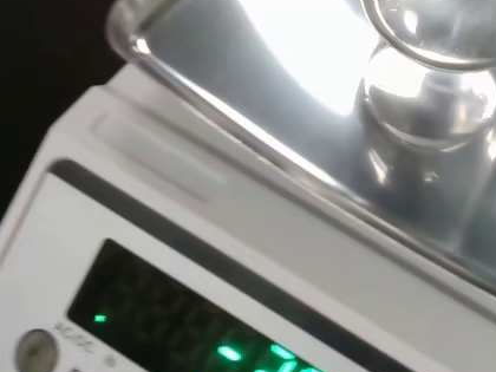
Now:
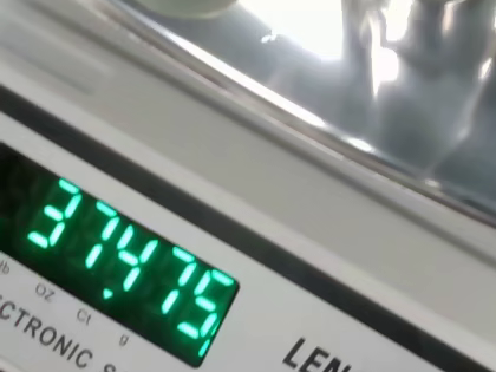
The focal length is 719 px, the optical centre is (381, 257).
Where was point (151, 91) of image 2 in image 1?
[258, 196]
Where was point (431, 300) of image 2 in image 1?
out of view
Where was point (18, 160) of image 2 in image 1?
[127, 257]
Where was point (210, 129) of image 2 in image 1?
[314, 234]
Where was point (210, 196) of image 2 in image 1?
[313, 299]
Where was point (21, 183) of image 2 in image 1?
[129, 280]
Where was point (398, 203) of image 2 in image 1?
[494, 311]
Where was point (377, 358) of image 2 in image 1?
out of view
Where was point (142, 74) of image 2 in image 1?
[249, 180]
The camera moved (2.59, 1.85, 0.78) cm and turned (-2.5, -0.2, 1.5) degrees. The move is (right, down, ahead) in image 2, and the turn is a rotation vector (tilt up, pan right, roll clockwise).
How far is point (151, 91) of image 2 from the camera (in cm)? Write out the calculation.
Same point in image 1: (258, 196)
Lens distortion: small
Without the rotation = (258, 196) rotated by (2.5, 0.2, -1.5) degrees = (258, 168)
Parallax in x = 258 - 151 = 107 px
Pixels from centre = 258 - 381 = -123 px
Depth = (focal length * move right - pixels from centre * move ahead) / parallax = (719 * 2.59 - (-123) * 0.78) / 107 = (1862.21 - (-95.94)) / 107 = 1958.15 / 107 = 18.3 cm
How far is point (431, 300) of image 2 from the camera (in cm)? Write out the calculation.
Same point in image 1: out of view, so can't triangulate
Estimated depth ≈ 17.4 cm
